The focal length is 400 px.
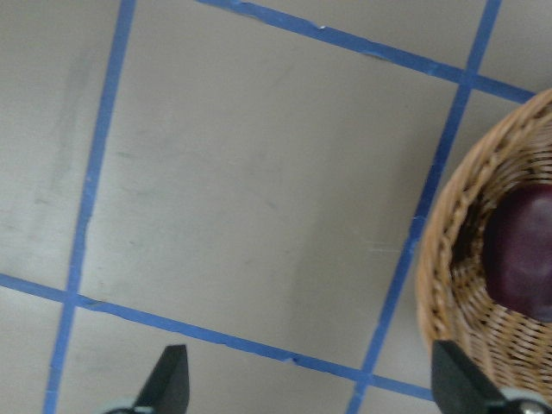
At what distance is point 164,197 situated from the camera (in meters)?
0.295

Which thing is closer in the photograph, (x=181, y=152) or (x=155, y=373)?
(x=155, y=373)

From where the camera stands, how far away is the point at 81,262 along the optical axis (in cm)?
30.4

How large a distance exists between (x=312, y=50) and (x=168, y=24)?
0.099m

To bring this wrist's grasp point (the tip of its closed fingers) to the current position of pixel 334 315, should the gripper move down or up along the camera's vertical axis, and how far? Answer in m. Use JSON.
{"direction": "down", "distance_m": 0.026}

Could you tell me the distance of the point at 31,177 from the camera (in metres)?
0.292

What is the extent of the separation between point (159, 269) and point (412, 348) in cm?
20.8

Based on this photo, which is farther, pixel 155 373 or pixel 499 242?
pixel 499 242

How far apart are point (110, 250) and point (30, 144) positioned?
0.311ft

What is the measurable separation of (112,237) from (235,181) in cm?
10.2

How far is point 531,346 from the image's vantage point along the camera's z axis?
0.990 ft

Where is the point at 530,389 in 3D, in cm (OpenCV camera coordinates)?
(18.5, 13.4, 29.2)

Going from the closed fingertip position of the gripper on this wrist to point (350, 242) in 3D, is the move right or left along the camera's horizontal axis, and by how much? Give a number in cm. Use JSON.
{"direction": "right", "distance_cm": 4.3}

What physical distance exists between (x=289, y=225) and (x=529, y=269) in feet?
0.502

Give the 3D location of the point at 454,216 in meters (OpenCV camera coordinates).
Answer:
(0.099, 0.005, 0.225)

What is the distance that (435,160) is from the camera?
0.288 metres

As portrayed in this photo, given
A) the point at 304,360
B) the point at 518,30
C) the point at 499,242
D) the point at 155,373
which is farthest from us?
the point at 304,360

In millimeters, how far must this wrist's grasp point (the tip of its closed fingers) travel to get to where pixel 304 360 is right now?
172

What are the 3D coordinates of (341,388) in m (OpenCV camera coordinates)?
(0.052, 0.147, 0.324)

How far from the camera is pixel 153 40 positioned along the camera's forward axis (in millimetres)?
274

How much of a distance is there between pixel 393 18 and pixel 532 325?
245mm

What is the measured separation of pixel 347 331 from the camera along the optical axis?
1.032ft

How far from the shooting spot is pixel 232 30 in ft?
0.893

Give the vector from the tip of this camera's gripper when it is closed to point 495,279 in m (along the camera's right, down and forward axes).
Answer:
(0.118, -0.014, 0.079)

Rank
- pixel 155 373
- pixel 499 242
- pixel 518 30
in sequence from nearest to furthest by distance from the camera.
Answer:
pixel 155 373, pixel 499 242, pixel 518 30

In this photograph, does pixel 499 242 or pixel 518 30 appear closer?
pixel 499 242

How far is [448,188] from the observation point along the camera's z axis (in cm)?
22.6
